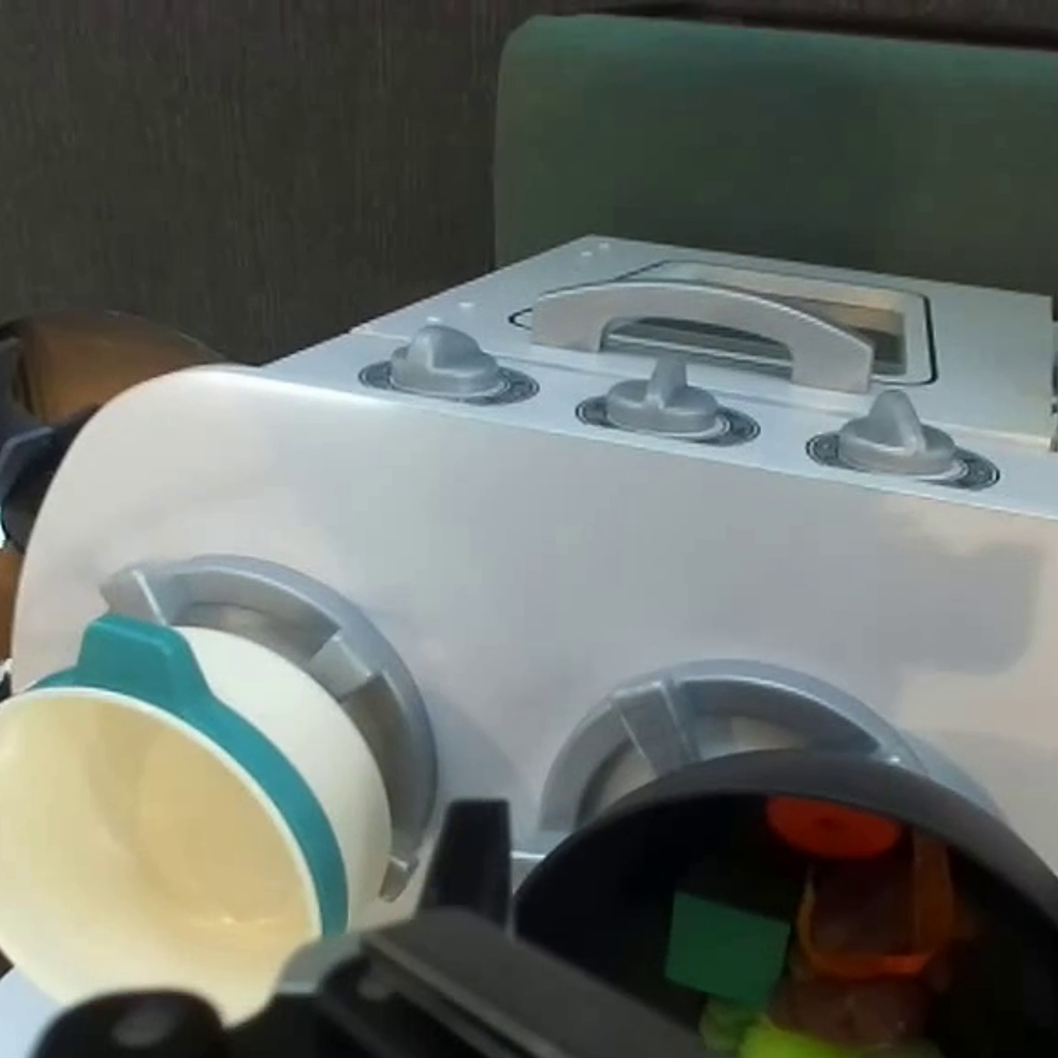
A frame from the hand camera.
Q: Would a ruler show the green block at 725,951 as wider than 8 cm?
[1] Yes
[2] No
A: 2
